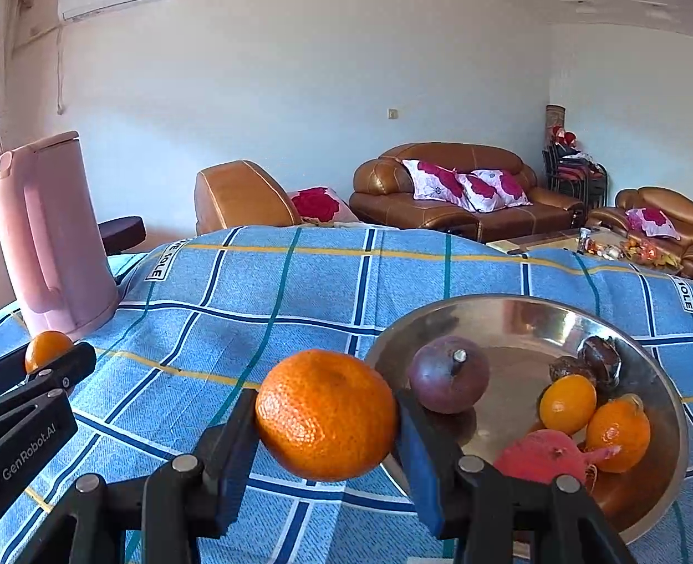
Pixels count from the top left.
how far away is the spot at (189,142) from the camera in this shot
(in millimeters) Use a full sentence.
The depth of the spot at (189,142) is 2024 millimeters.
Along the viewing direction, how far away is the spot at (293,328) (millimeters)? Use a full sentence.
The depth at the spot at (293,328) is 297 millimeters.
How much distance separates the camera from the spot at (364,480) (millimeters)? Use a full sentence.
Measured from the camera, the spot at (364,480) is 162 millimeters away.
